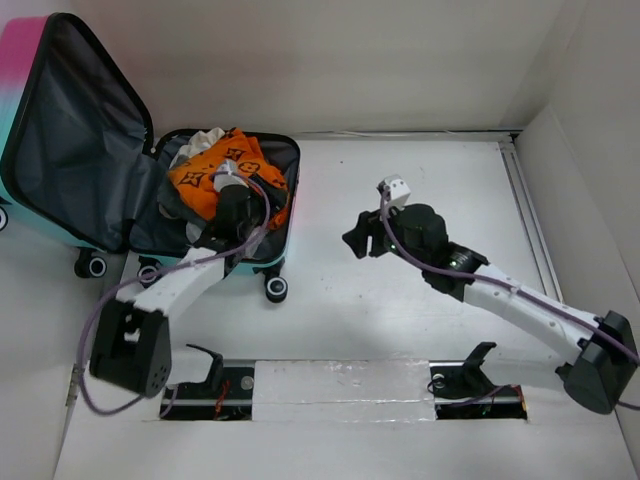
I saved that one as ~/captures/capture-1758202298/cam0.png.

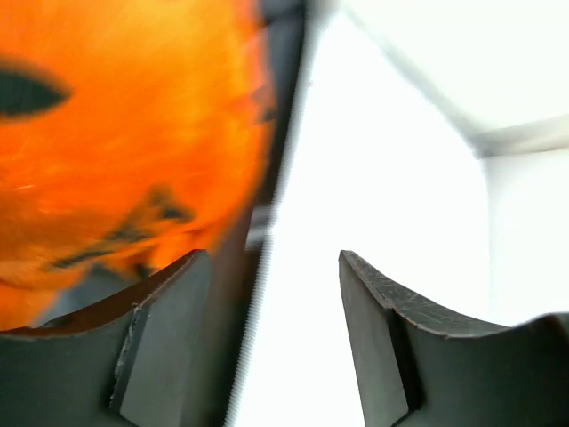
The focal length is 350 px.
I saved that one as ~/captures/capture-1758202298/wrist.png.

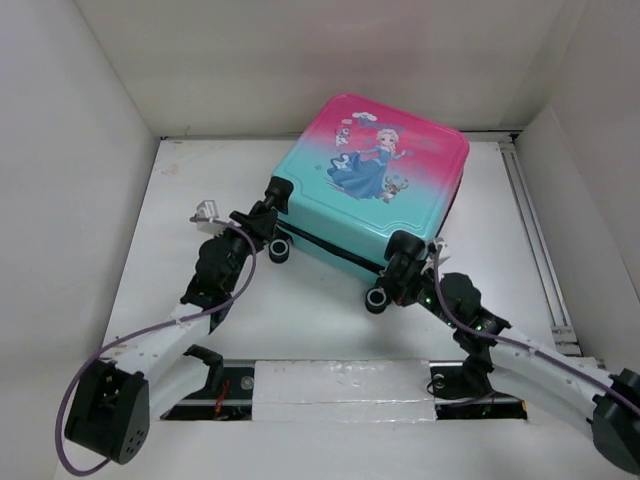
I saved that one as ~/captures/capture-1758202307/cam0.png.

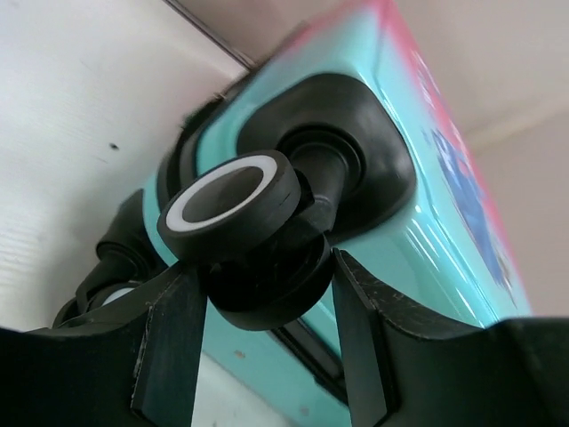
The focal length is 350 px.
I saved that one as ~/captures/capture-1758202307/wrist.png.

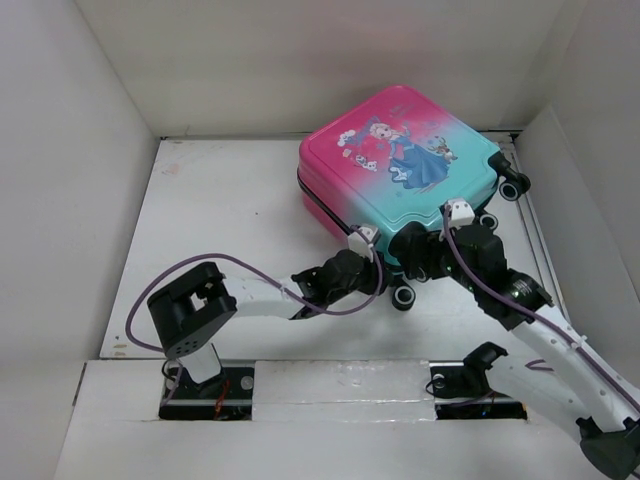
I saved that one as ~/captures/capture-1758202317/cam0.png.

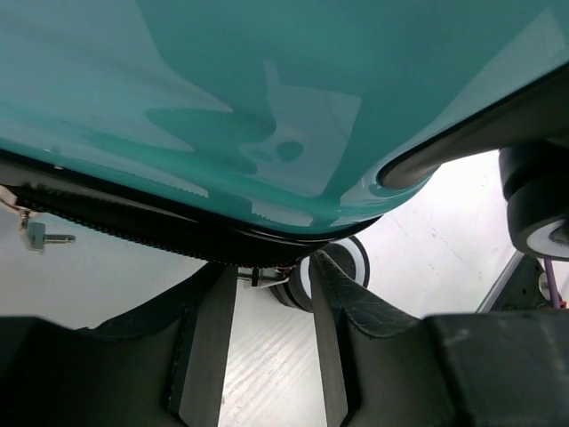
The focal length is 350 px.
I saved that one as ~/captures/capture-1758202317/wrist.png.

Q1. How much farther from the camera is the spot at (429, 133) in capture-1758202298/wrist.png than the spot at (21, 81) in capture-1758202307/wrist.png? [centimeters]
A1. 38.5 centimeters

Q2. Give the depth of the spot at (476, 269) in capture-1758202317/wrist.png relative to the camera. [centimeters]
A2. about 34.3 centimeters

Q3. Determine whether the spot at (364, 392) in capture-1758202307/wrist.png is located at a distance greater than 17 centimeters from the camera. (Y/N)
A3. N

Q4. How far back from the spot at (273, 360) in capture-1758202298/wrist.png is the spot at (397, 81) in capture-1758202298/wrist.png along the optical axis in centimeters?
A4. about 25.2 centimeters

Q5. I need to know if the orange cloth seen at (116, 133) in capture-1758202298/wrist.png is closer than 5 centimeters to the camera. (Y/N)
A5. N

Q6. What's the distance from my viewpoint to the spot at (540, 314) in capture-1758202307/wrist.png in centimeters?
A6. about 69.7 centimeters

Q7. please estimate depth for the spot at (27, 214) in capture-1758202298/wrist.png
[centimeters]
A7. about 10.1 centimeters

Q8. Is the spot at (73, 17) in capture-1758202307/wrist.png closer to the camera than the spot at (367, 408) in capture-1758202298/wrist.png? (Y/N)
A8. N

